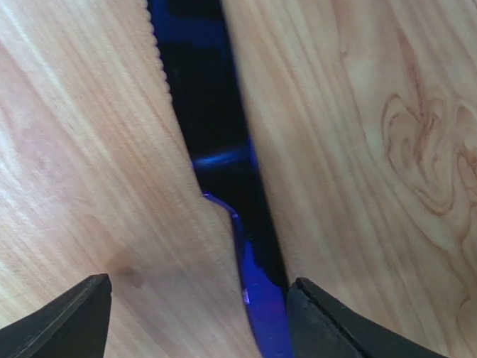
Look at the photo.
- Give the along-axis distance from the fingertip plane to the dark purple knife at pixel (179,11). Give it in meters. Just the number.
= 0.036
